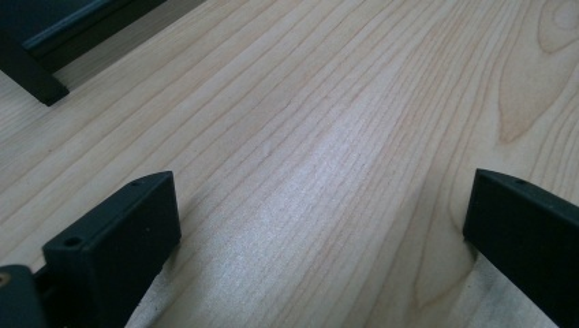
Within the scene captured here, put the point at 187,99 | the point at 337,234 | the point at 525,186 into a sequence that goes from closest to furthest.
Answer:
the point at 525,186 < the point at 337,234 < the point at 187,99

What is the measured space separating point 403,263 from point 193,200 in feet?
0.228

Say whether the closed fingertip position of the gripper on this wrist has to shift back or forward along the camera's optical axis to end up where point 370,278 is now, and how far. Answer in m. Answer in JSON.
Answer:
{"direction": "back", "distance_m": 0.026}

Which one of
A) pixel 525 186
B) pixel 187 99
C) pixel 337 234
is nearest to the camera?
pixel 525 186

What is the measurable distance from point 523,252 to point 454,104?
0.065 meters

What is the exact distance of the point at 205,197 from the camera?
9.9 centimetres

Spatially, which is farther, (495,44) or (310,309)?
(495,44)

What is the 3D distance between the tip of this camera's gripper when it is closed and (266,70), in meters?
0.052

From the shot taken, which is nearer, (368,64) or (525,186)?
(525,186)

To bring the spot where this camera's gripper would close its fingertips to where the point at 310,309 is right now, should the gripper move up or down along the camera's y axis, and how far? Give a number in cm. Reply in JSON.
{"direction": "down", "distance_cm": 3.4}

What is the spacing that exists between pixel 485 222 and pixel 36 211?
138 mm

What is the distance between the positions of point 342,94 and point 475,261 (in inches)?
2.87

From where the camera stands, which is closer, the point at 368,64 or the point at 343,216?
the point at 343,216

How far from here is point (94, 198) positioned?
10.0cm

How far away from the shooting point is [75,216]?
9.8cm

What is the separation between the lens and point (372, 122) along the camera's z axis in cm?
11.1

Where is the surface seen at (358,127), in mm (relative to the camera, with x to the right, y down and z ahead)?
(26, -13, 110)

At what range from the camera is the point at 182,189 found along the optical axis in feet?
0.333

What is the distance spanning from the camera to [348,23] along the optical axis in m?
0.137

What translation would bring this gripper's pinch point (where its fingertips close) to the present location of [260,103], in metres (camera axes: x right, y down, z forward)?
(-0.022, -0.031, 0.005)

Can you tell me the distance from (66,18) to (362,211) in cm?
13.6

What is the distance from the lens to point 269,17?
0.141 m

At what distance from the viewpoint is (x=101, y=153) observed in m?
0.108

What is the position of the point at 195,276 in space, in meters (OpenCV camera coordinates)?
(-0.028, 0.034, 0.088)

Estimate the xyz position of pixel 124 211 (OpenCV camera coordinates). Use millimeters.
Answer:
(-35, 10, 63)

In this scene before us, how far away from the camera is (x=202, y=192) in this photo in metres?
0.100
